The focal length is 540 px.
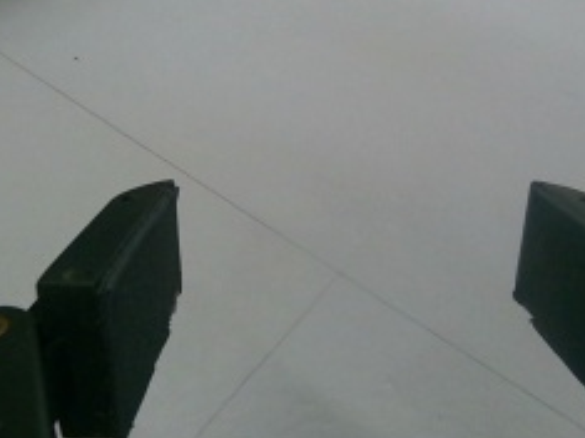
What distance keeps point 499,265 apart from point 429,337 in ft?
0.129

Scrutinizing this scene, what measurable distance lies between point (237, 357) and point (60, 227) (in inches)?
3.52

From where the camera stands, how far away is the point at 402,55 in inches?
10.55

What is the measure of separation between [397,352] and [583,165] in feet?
0.383

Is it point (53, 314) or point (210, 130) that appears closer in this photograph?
point (53, 314)

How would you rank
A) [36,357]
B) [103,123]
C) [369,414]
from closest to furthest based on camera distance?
[36,357], [369,414], [103,123]

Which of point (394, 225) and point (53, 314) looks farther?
point (394, 225)

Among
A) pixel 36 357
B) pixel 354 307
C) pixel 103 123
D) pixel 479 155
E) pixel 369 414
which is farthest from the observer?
pixel 103 123

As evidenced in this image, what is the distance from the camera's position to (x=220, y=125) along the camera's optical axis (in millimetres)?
242

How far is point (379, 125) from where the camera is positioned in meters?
0.238

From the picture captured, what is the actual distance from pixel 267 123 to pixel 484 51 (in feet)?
0.389

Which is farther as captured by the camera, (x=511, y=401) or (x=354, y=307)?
(x=354, y=307)

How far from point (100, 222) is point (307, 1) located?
0.830 feet

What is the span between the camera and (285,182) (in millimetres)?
220

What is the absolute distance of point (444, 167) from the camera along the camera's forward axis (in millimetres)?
221

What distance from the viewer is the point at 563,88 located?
249 millimetres

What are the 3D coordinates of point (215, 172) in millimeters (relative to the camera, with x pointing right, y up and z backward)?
(-32, 19, -224)

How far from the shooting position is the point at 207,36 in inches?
11.16

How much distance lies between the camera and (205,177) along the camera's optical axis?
0.223 m

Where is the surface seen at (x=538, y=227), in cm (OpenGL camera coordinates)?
(4.3, -0.1, -9.4)

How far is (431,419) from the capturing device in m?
0.161

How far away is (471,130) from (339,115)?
0.191 ft

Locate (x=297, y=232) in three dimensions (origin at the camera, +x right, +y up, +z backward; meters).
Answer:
(0.002, -0.005, -0.204)
